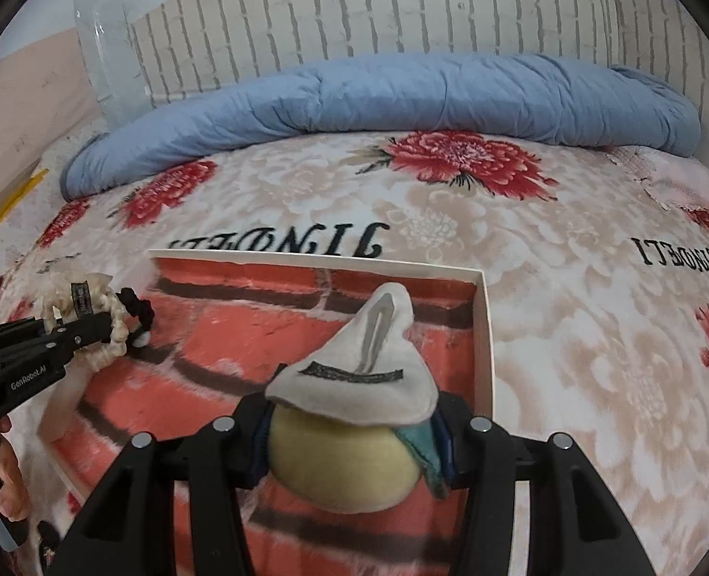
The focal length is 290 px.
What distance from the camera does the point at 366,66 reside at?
0.494 metres

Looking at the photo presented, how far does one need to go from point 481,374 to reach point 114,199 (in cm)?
86.1

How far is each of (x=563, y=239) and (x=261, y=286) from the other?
301mm

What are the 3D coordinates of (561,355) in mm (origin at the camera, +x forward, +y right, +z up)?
(160, 143, -46)

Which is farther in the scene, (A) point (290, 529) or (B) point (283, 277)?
(B) point (283, 277)

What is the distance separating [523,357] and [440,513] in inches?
4.44

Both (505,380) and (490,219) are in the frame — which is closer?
(505,380)

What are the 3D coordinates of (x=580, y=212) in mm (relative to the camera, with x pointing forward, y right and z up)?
(275, 284, 95)

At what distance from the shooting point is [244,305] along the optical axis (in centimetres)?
23.3

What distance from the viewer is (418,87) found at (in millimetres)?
446

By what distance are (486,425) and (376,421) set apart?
0.107 ft

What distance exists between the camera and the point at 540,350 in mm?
168

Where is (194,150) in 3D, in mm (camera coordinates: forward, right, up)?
(546, -367, 320)

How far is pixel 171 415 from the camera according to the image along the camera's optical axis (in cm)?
16.6

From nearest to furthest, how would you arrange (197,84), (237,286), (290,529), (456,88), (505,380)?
(290,529)
(505,380)
(237,286)
(456,88)
(197,84)

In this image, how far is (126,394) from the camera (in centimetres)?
17.6

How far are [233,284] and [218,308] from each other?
29 mm

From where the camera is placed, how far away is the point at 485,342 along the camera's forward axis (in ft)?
0.523

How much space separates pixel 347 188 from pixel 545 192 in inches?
10.35

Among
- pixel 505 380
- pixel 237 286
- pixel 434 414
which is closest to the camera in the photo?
pixel 434 414

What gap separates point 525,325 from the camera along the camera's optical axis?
0.184m

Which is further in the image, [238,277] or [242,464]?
[238,277]

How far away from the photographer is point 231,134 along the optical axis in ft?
1.734
